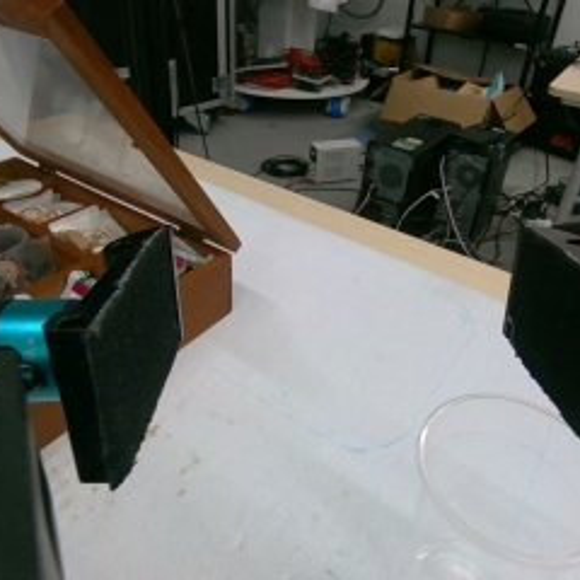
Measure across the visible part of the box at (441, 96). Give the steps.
Physical size ≈ 65.3 cm
Endpoints: (389, 92), (528, 103)
Size in the image = √((528 − 389)² + (103 − 92)²) = 139 px
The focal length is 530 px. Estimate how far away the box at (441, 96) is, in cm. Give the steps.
Distance from the camera = focal length × physical size ÷ size in the image = 530 × 65.3 ÷ 139 = 249.0 cm
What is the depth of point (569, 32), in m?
2.747
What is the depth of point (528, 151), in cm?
256.5
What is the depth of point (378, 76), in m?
3.103
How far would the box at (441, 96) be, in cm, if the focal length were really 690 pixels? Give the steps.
Distance from the camera = focal length × physical size ÷ size in the image = 690 × 65.3 ÷ 139 = 324.2 cm
